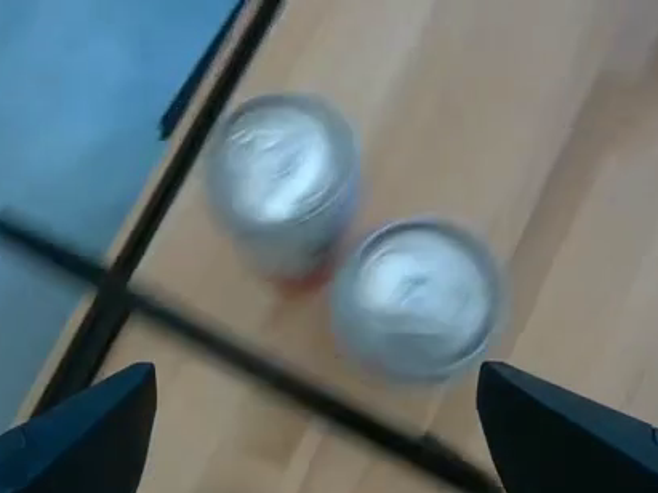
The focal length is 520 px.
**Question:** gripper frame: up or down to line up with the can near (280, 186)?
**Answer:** up

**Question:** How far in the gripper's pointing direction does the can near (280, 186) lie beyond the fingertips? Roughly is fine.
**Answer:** 10 cm

